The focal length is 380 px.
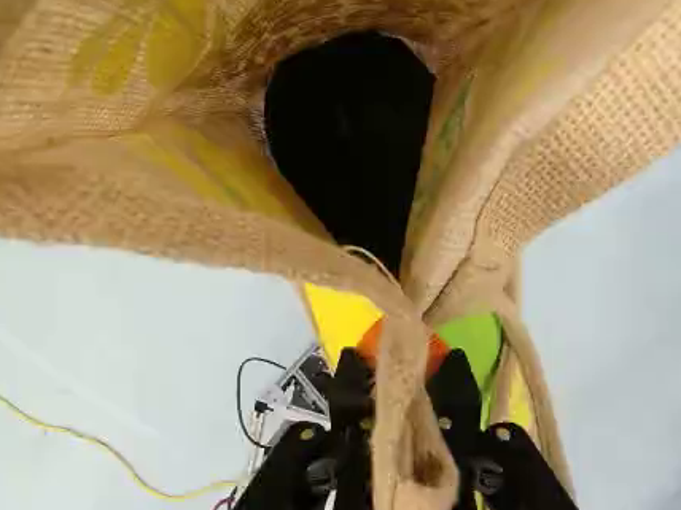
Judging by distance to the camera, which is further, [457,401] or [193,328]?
[193,328]

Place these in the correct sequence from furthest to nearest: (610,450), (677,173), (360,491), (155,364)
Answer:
(155,364) → (610,450) → (677,173) → (360,491)

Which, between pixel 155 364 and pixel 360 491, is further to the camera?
pixel 155 364

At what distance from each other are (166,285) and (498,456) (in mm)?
1405

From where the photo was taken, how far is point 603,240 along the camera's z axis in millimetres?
1003

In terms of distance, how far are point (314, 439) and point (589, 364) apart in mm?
1246

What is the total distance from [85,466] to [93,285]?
2.276 feet

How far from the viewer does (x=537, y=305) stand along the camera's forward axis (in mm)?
1076

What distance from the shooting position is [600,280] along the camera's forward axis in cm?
101.9

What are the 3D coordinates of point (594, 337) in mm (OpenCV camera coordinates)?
(774, 252, 1046)

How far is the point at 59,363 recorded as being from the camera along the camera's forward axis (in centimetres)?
149.2

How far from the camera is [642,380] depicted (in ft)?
3.36

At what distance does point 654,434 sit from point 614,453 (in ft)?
0.45

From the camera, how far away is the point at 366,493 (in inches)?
4.06

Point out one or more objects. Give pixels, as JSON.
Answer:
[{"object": "bag", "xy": [396, 450]}]

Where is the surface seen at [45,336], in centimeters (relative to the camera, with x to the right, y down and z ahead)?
(-101.0, 28.7, 149.0)

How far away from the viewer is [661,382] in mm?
1011

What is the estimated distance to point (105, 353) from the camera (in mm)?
1456
